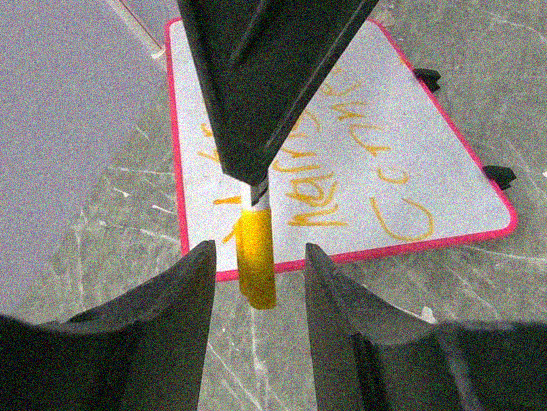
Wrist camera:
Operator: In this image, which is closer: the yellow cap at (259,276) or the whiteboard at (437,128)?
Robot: yellow cap
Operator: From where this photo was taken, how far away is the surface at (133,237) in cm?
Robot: 55.4
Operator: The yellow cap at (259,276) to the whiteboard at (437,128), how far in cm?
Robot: 30.1
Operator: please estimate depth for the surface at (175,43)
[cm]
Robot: 41.3
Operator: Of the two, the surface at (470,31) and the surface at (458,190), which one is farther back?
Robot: surface at (470,31)
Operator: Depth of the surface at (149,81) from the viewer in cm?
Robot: 69.1
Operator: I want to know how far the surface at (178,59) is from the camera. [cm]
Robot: 39.6
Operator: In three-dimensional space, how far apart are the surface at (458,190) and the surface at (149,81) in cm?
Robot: 58.2
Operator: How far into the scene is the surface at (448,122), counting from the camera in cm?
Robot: 37.7
